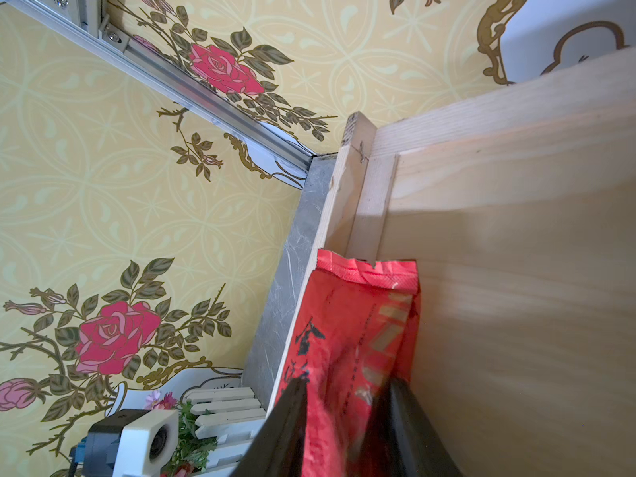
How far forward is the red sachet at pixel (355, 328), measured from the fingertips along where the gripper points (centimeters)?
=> 1.1
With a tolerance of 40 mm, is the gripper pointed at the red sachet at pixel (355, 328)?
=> yes
